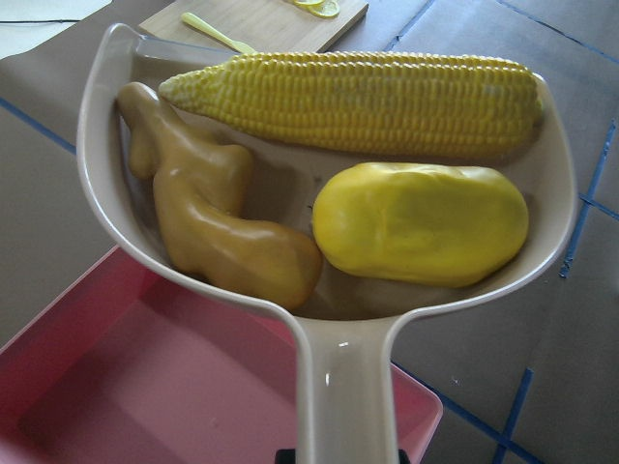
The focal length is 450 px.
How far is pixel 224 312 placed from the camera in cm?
49.0

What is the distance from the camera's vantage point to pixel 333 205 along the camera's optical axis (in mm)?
185

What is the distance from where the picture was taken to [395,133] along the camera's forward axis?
8.24 inches

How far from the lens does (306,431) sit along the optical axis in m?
0.124

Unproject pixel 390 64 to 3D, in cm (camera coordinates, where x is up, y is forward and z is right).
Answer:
(7.9, 20.8, 3.7)

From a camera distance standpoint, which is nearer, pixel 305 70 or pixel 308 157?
pixel 305 70

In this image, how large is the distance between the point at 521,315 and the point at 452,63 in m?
0.438

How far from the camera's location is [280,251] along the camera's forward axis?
0.176 meters

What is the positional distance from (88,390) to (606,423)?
55.9cm

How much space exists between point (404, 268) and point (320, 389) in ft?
0.240

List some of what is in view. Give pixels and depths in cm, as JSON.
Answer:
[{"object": "corn cob", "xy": [367, 102], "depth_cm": 20.6}, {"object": "bin", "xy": [146, 387], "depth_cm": 44.2}]

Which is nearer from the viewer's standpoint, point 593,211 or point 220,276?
point 220,276

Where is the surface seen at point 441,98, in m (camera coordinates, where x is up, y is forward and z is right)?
(0.062, 0.204, 0.060)

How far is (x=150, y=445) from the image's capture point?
16.48 inches

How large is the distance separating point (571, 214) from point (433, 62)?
93 millimetres

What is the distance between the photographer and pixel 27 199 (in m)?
0.530

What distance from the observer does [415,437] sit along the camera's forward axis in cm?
39.4

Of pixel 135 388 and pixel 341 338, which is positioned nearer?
pixel 341 338
